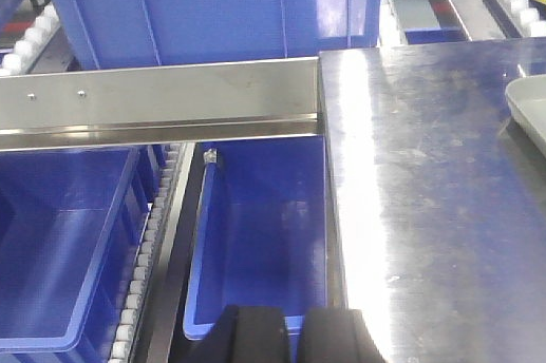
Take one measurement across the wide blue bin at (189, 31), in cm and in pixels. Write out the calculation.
Real size ≈ 31.2 cm
Opposite edges: (66, 31), (377, 31)
Apparent size = 377 − 66 = 311 px
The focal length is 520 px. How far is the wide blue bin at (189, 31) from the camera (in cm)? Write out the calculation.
Depth = focal length × real size / apparent size = 520 × 31.2 / 311 = 52.2 cm
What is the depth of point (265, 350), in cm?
10.1
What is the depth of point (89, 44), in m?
0.534
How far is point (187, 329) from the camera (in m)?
0.746
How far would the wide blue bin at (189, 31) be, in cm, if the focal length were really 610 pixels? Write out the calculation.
Depth = focal length × real size / apparent size = 610 × 31.2 / 311 = 61.2 cm
